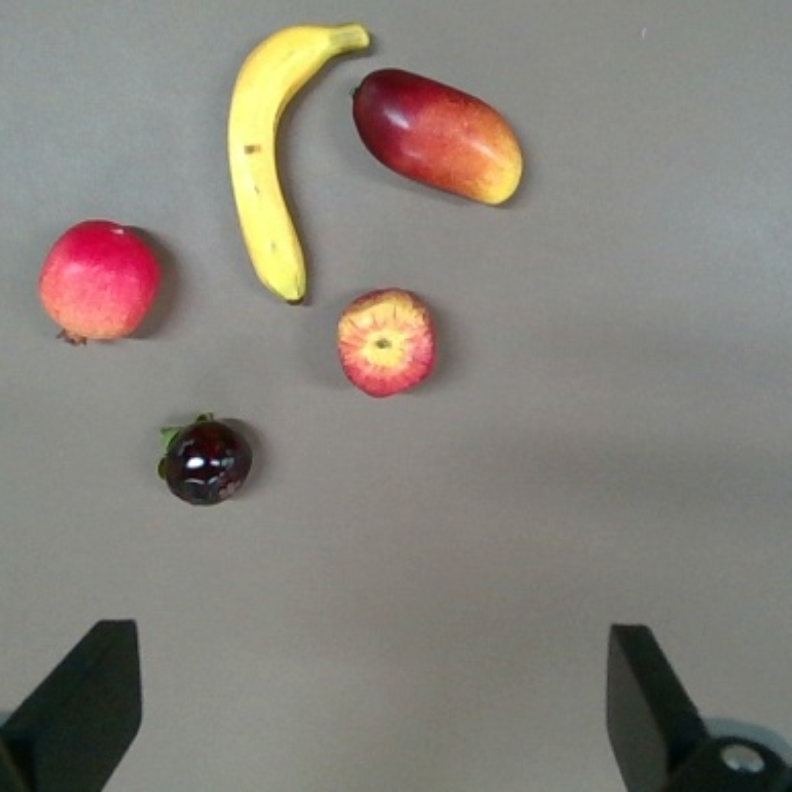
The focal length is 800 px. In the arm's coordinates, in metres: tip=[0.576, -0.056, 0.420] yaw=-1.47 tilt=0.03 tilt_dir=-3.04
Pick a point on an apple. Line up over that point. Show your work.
Apple: pixel (386, 327)
Spot straight below the gripper: (409, 385)
Gap right in the image ≈ -0.013 m
Gap up in the image ≈ 0.047 m
Image right, in the arm's axes = (cos(yaw), sin(yaw)) = (cos(-1.47), sin(-1.47)) = (0.101, -0.995)
Image up, in the arm's axes = (-sin(yaw), cos(yaw)) = (0.995, 0.101)
Move = gap right × image right + gap up × image up = -0.013 × (0.101, -0.995) + 0.047 × (0.995, 0.101) = (0.045, 0.018) m
Target = tip + move = (0.576, -0.056) + (0.045, 0.018) = (0.621, -0.038) m
Length of the move = √(0.045² + 0.018²) = 0.048 m
Lined up already (within 0.02 m)? 0.048 ≥ 0.02, so no
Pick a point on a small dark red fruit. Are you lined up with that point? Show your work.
Small dark red fruit: pixel (204, 464)
Spot straight below the gripper: (409, 385)
Gap right in the image ≈ -0.143 m
Gap up in the image ≈ -0.048 m
Image right, in the arm's axes = (cos(yaw), sin(yaw)) = (cos(-1.47), sin(-1.47)) = (0.101, -0.995)
Image up, in the arm's axes = (-sin(yaw), cos(yaw)) = (0.995, 0.101)
Move = gap right × image right + gap up × image up = -0.143 × (0.101, -0.995) + (-0.048) × (0.995, 0.101) = (-0.062, 0.137) m
Target = tip + move = (0.576, -0.056) + (-0.062, 0.137) = (0.514, 0.081) m
Length of the move = √((-0.062)² + 0.137²) = 0.150 m
Lined up (within 0.02 m)? 0.150 ≥ 0.02, so no
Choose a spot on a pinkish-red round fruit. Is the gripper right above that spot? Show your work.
Pinkish-red round fruit: pixel (99, 280)
Spot straight below the gripper: (409, 385)
Gap right in the image ≈ -0.197 m
Gap up in the image ≈ 0.080 m
Image right, in the arm's axes = (cos(yaw), sin(yaw)) = (cos(-1.47), sin(-1.47)) = (0.101, -0.995)
Image up, in the arm's axes = (-sin(yaw), cos(yaw)) = (0.995, 0.101)
Move = gap right × image right + gap up × image up = -0.197 × (0.101, -0.995) + 0.080 × (0.995, 0.101) = (0.060, 0.204) m
Target = tip + move = (0.576, -0.056) + (0.060, 0.204) = (0.636, 0.148) m
Length of the move = √(0.060² + 0.204²) = 0.213 m
Lined up (within 0.02 m)? 0.213 ≥ 0.02, so no
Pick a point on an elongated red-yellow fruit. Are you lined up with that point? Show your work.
Elongated red-yellow fruit: pixel (427, 130)
Spot straight below the gripper: (409, 385)
Gap right in the image ≈ 0.014 m
Gap up in the image ≈ 0.171 m
Image right, in the arm's axes = (cos(yaw), sin(yaw)) = (cos(-1.47), sin(-1.47)) = (0.101, -0.995)
Image up, in the arm's axes = (-sin(yaw), cos(yaw)) = (0.995, 0.101)
Move = gap right × image right + gap up × image up = 0.014 × (0.101, -0.995) + 0.171 × (0.995, 0.101) = (0.172, 0.003) m
Target = tip + move = (0.576, -0.056) + (0.172, 0.003) = (0.748, -0.053) m
Length of the move = √(0.172² + 0.003²) = 0.172 m
Lined up (within 0.02 m)? 0.172 ≥ 0.02, so no
